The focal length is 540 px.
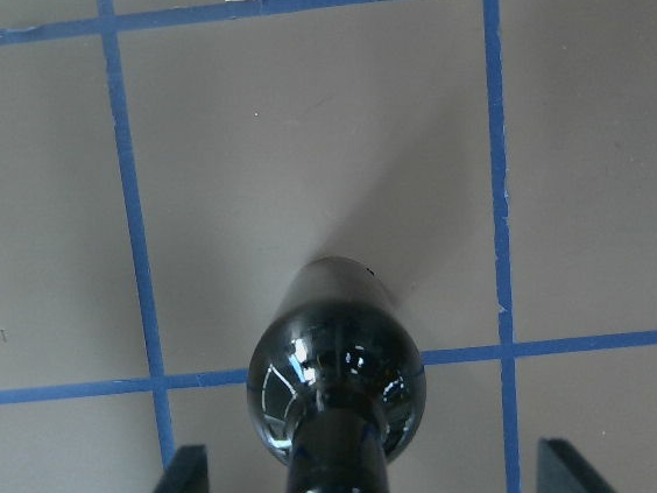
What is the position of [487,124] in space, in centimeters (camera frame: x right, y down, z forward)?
(10.2, -7.9, 34.5)

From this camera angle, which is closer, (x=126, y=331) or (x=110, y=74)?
(x=110, y=74)

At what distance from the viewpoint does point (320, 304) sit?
216mm

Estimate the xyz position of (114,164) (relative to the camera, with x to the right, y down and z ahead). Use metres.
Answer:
(-0.140, -0.054, 0.355)

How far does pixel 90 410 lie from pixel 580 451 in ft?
1.135

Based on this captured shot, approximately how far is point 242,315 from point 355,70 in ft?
0.582

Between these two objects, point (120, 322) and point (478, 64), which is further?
point (120, 322)

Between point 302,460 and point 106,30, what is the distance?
1.014ft

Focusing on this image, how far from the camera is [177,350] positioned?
1.219 feet

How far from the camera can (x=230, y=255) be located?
361mm

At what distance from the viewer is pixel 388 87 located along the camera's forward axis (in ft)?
1.128

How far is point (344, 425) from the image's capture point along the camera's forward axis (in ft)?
0.521

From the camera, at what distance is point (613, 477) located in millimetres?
376

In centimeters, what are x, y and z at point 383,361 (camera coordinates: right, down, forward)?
(2.0, 4.2, 19.7)

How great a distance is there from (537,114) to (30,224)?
0.341 metres

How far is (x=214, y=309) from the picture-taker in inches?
14.44

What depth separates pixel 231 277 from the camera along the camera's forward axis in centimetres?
36.4

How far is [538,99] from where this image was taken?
0.342m

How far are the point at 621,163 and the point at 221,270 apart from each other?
0.889ft

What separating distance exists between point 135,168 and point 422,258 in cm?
19.8
